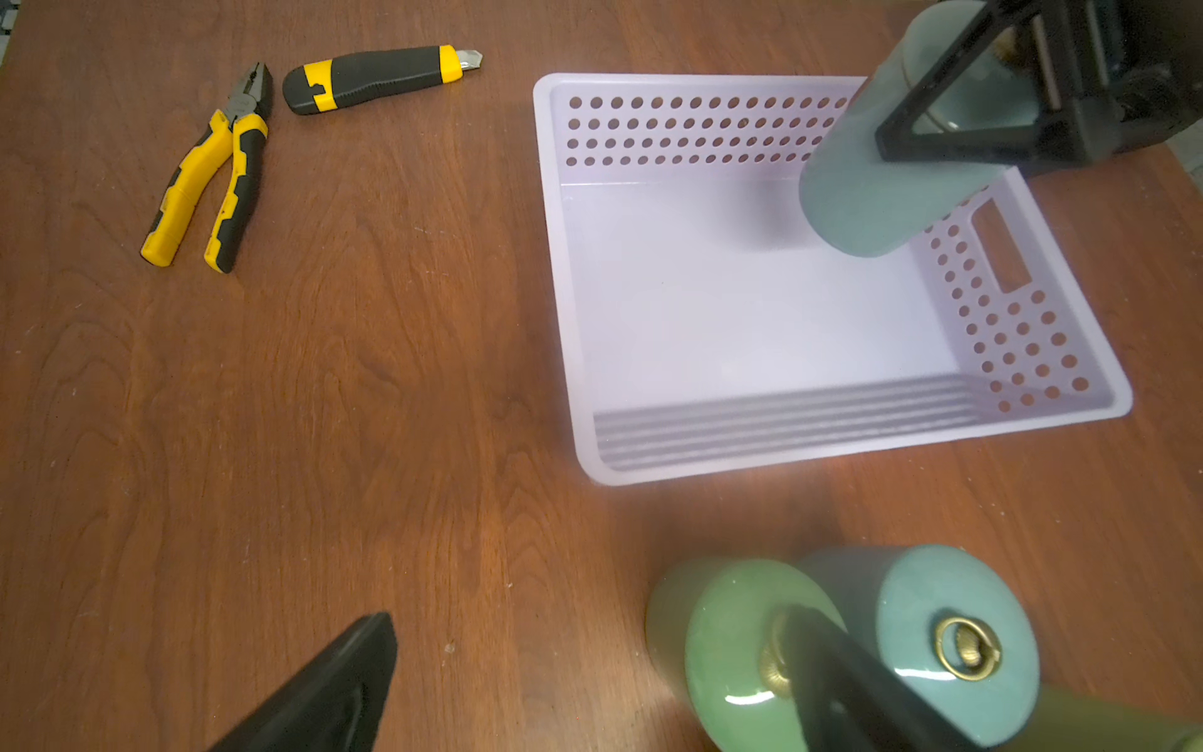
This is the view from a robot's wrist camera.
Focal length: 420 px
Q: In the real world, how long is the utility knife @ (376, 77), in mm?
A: around 155 millimetres
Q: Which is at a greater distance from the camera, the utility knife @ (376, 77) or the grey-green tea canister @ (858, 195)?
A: the utility knife
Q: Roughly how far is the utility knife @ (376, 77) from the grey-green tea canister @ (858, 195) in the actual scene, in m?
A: around 0.371 metres
